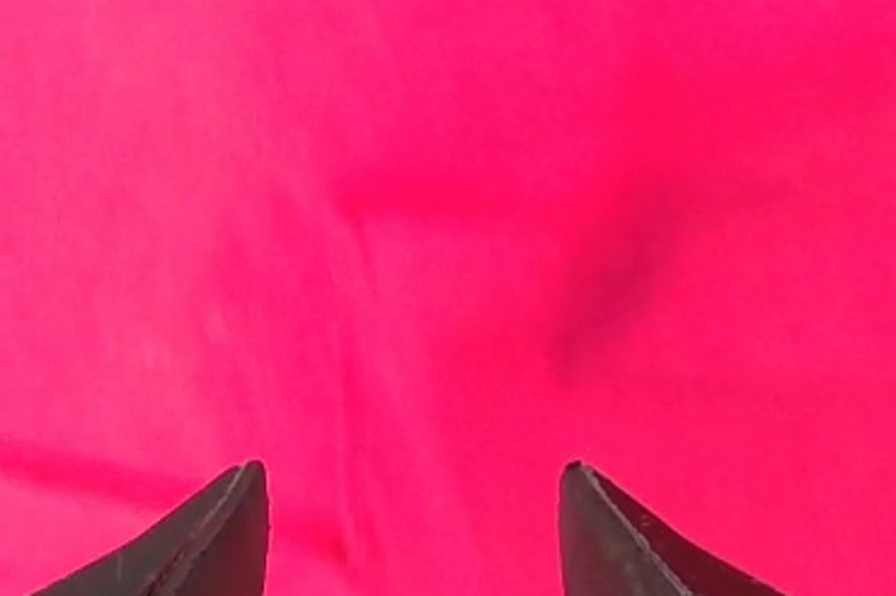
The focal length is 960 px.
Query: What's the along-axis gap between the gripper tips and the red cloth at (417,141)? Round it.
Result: 10 centimeters from the fingertips.
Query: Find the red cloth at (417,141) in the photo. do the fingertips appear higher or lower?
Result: In the photo, the fingertips appear lower than the red cloth at (417,141).
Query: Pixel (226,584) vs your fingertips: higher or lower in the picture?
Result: In the picture, pixel (226,584) appears lower than the fingertips.
